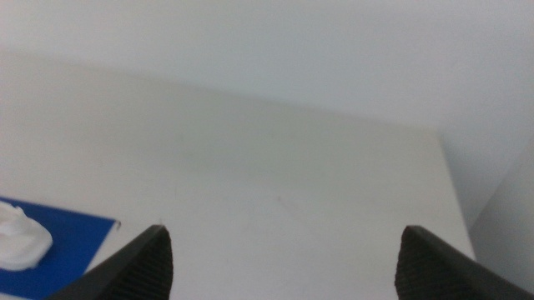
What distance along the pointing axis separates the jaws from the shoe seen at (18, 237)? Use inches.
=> 7.9 inches forward.
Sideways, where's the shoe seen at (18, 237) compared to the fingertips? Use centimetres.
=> Something like 23.9 centimetres to the left.
